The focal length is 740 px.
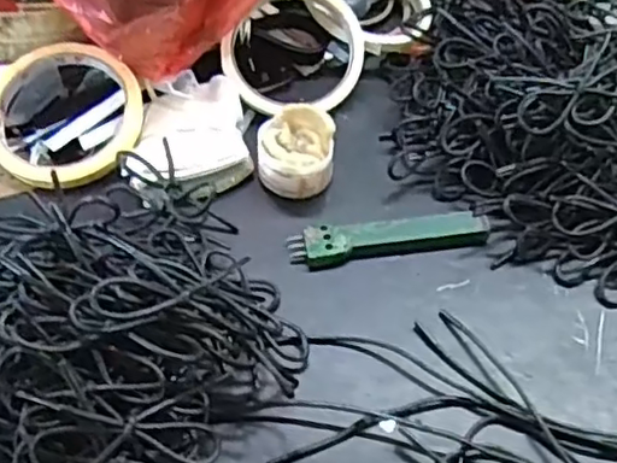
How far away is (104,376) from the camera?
11.87 inches

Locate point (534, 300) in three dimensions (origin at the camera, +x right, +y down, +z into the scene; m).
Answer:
(0.118, 0.036, 0.387)

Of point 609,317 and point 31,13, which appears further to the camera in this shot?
point 31,13

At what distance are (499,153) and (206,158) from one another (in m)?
0.170

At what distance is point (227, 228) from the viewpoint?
41.3 centimetres

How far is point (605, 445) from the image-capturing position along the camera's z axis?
0.329 metres

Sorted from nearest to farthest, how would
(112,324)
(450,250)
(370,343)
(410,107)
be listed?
1. (112,324)
2. (370,343)
3. (450,250)
4. (410,107)

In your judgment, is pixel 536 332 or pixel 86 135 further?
pixel 86 135

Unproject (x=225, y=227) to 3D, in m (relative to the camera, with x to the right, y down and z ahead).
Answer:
(-0.046, -0.002, 0.413)

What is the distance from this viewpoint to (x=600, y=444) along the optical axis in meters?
0.332

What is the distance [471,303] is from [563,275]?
0.178ft

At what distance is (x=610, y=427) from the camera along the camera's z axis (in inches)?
13.35

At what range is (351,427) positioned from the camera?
33.5 cm

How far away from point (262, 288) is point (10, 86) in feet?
0.676

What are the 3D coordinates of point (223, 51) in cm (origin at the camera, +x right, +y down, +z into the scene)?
(-5.4, -11.4, 46.8)

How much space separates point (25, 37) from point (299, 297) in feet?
0.802

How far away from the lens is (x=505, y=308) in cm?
38.3

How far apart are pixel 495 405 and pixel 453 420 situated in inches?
0.80

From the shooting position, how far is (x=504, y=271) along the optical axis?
401 mm

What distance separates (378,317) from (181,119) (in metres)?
0.175

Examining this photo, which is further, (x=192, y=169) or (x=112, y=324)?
(x=192, y=169)

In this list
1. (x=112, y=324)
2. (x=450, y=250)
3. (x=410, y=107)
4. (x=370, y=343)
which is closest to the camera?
(x=112, y=324)

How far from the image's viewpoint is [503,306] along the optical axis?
384mm
